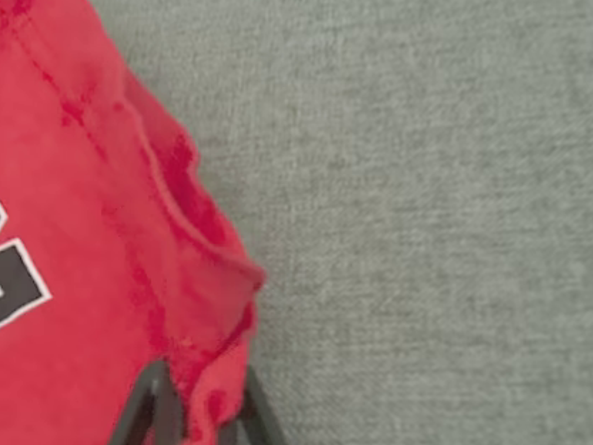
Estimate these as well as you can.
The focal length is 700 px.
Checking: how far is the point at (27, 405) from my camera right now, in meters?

In camera coordinates, the point at (27, 405) has a depth of 0.101 m.

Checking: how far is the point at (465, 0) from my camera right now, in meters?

In camera coordinates, the point at (465, 0) has a depth of 0.159 m.

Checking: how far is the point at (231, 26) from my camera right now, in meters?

In camera coordinates, the point at (231, 26) has a depth of 0.166 m.

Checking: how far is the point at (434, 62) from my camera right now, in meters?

In camera coordinates, the point at (434, 62) has a depth of 0.148 m.

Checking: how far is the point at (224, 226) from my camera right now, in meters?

In camera coordinates, the point at (224, 226) has a depth of 0.116 m.

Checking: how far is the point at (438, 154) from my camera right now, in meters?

In camera coordinates, the point at (438, 154) has a depth of 0.133 m.

